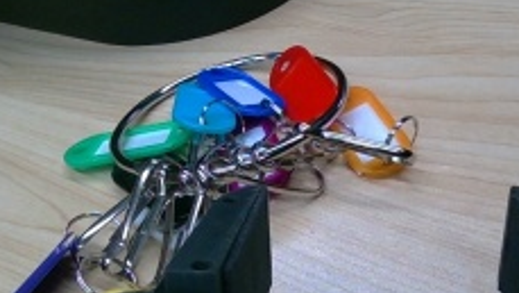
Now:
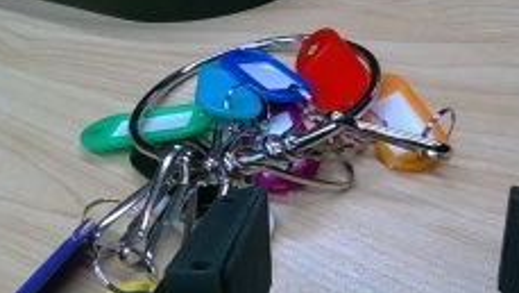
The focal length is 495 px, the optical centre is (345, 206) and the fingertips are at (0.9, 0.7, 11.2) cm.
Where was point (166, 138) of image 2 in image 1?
[145, 154]
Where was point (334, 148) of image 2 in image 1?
[305, 158]
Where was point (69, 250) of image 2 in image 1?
[53, 263]
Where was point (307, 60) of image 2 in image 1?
[279, 76]
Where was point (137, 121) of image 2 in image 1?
[118, 139]
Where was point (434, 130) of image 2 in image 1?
[397, 137]
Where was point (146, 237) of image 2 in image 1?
[126, 247]
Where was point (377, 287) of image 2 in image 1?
[345, 286]
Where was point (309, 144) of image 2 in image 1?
[279, 153]
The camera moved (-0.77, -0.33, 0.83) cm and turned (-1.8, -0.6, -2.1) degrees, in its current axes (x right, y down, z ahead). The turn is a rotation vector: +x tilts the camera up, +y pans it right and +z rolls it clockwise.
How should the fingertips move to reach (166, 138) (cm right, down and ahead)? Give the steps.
Same point in image 1: (145, 154)
Lens distortion: small
Corrected for the turn = (145, 154) rotated by (1.8, 0.6, 2.1) degrees = (153, 131)
Shift in x = 153 - 166 = -13 px
Pixels from centre = 153 - 345 = -192 px
Depth = (focal length * move right - pixels from centre * move ahead) / shift = (495 * (-0.77) - (-192) * 0.83) / (-13) = (-381.15 - (-159.36)) / (-13) = -221.79 / (-13) = 17.1 cm
Right of the camera = (x - centre x) * depth / focal length = (166 - 345) * 17.1 / 495 = -6.2 cm
Down from the camera = (y - centre y) * depth / focal length = (138 - 206) * 17.1 / 495 = -2.3 cm
From the fingertips = (right, down, depth) - fingertips = (-6.2, -2.3, 17.1) - (0.9, 0.7, 11.2) = (-7.1, -3.0, 5.9) cm
Between the fingers? no
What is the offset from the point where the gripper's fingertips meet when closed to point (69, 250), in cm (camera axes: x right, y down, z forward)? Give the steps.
Same point in image 1: (53, 263)
Lens distortion: small
Corrected for the turn = (53, 263) rotated by (1.8, 0.6, 2.1) degrees = (59, 236)
Shift in y = 236 - 250 = -14 px
Pixels from centre = 236 - 206 = 30 px
Depth = (focal length * move down - pixels from centre * move ahead) / shift = (495 * (-0.33) - 30 * 0.83) / (-14) = (-163.35 - 24.9) / (-14) = -188.25 / (-14) = 13.4 cm
Right of the camera = (x - centre x) * depth / focal length = (69 - 345) * 13.4 / 495 = -7.5 cm
Down from the camera = (y - centre y) * depth / focal length = (250 - 206) * 13.4 / 495 = 1.2 cm
From the fingertips = (right, down, depth) - fingertips = (-7.5, 1.2, 13.4) - (0.9, 0.7, 11.2) = (-8.4, 0.5, 2.2) cm
Between the fingers? no
